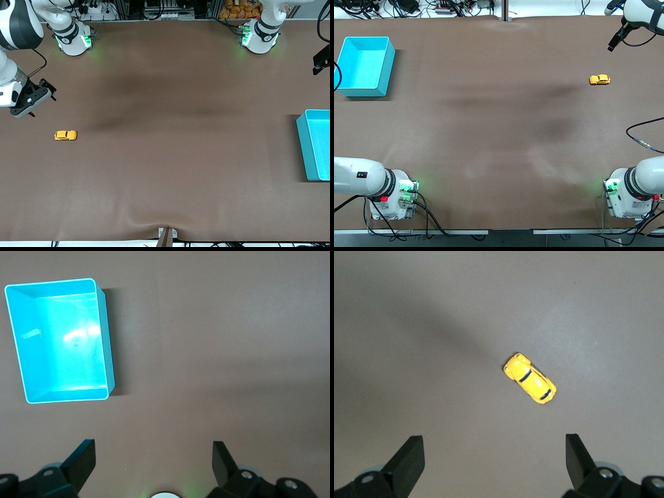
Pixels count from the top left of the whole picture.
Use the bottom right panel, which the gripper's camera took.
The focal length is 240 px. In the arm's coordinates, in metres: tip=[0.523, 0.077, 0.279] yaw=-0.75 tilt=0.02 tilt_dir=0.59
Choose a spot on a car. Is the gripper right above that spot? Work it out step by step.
Car: at (528, 379)
Going straight down, the gripper lands at: (503, 368)
Gap right in the image ≈ 0.044 m
Gap up in the image ≈ -0.016 m
Image right, in the arm's axes = (cos(yaw), sin(yaw)) = (cos(-0.75), sin(-0.75)) = (0.732, -0.682)
Image up, in the arm's axes = (-sin(yaw), cos(yaw)) = (0.682, 0.732)
Move = gap right * image right + gap up * image up = 0.044 * (0.732, -0.682) + (-0.016) * (0.682, 0.732) = (0.021, -0.042) m
Goal = tip + move = (0.523, 0.077) + (0.021, -0.042) = (0.544, 0.035) m
Distance to move = sqrt(0.021^2 + (-0.042)^2) = 0.047 m
Lined up (within 0.02 m)? 0.047 >= 0.02, so no
